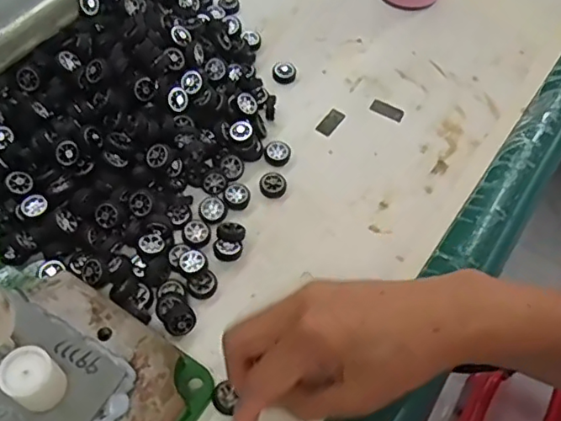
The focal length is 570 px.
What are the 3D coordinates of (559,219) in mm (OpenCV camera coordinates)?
(662, 21, 1355)

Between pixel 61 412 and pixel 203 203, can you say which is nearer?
pixel 61 412

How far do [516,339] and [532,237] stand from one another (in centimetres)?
114.6

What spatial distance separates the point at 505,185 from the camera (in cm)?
44.6

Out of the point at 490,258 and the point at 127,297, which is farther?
the point at 490,258

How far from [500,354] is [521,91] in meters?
0.281

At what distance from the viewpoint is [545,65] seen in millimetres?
517

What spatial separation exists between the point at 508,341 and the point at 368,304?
0.250ft

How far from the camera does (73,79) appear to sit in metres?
0.410

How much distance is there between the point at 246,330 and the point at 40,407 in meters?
0.113

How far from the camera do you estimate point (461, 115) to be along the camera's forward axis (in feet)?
1.577

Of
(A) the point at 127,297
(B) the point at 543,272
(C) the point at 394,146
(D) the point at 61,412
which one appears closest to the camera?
(D) the point at 61,412

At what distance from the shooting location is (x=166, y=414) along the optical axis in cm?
31.1

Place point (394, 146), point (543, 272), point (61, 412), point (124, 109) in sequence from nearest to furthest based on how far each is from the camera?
point (61, 412) → point (124, 109) → point (394, 146) → point (543, 272)

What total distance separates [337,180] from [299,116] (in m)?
0.068

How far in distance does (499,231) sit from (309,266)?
0.148 meters

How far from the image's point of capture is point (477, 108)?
48.5cm

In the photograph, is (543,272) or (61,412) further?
(543,272)

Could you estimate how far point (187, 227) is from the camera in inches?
15.68

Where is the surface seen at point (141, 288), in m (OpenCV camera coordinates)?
(-0.091, 0.051, 0.373)

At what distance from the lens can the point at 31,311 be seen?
33.4 centimetres

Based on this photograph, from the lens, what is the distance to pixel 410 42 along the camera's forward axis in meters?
0.516

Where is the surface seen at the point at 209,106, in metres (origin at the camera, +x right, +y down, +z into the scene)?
(-0.053, -0.077, 0.425)
